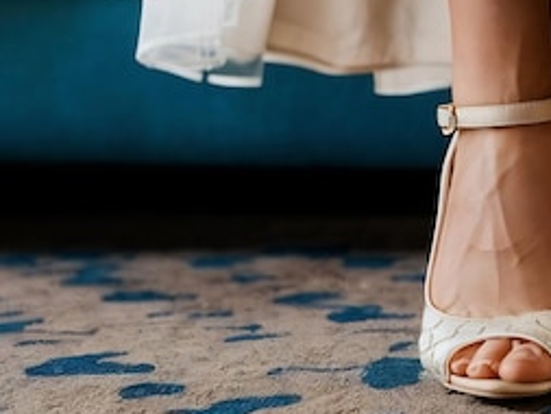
<question>Tell me whether the point at [75, 31] is closer to the camera than the ankle strap at [501, 114]. Answer yes or no.</question>
<answer>no</answer>
<question>Which has the larger distance to the camera, the white high heel sandal at [519, 325] or the point at [14, 27]?</question>
<answer>point at [14, 27]</answer>
<question>Report the depth value at the point at [382, 88]. (in feet) Digits only.</question>
<answer>5.0</answer>
<question>how far the white high heel sandal at [519, 325] from the point at [75, 31]
(in feet) Digits only.</question>
<answer>1.8</answer>
